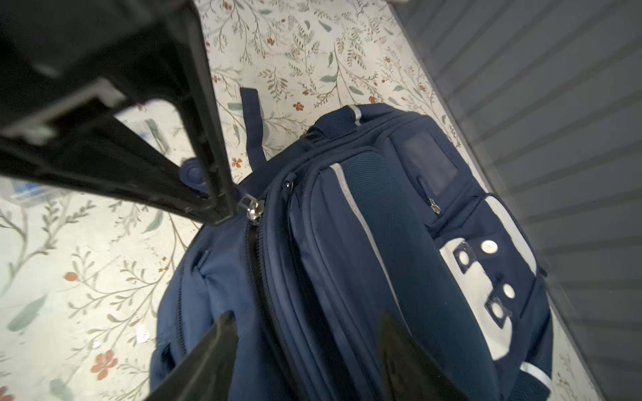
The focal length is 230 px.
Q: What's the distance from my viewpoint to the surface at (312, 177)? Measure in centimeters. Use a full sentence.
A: The surface at (312, 177) sits 14.2 centimeters from the camera.
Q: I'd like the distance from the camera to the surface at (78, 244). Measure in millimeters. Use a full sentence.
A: The surface at (78, 244) is at a depth of 213 millimeters.
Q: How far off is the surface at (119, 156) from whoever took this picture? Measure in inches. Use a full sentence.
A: In this image, the depth of the surface at (119, 156) is roughly 3.4 inches.
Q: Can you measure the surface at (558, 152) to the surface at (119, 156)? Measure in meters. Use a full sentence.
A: distance from the surface at (558, 152) to the surface at (119, 156) is roughly 0.562 meters
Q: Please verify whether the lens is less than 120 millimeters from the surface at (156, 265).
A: no
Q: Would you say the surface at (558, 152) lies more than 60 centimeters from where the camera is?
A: no
